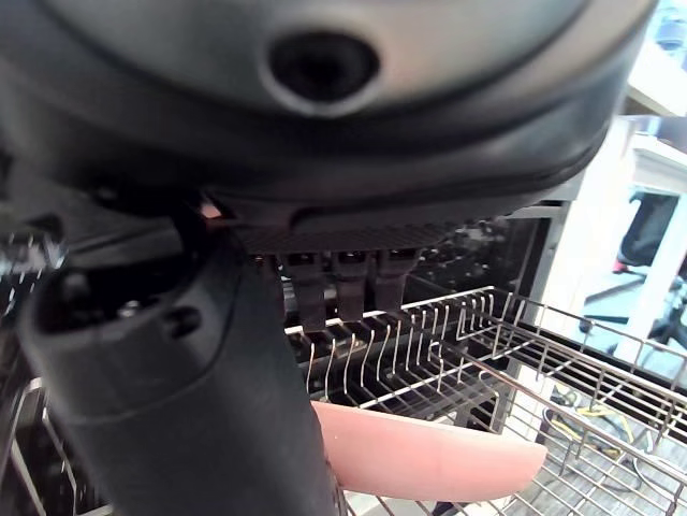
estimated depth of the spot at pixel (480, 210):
7 centimetres
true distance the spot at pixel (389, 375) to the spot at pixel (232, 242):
33 centimetres
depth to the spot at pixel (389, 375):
36 centimetres
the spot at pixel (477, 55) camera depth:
4 centimetres
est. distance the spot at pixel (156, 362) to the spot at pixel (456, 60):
6 centimetres
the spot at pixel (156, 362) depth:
5 centimetres
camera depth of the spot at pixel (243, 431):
6 centimetres
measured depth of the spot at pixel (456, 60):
5 centimetres
